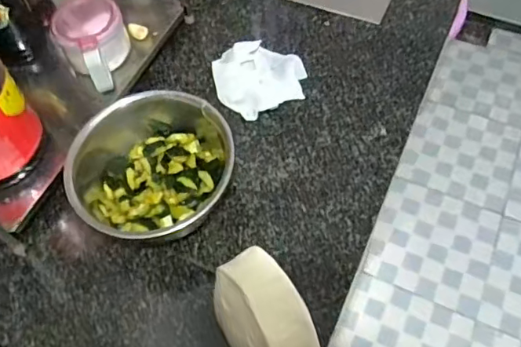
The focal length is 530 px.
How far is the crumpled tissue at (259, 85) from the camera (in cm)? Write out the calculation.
Edges: (212, 76), (307, 76)
Real size ≈ 12.8 cm
Size in pixels = 307 − 212 = 95 px
Depth = focal length × real size / size in pixels = 530 × 12.8 / 95 = 71.4 cm
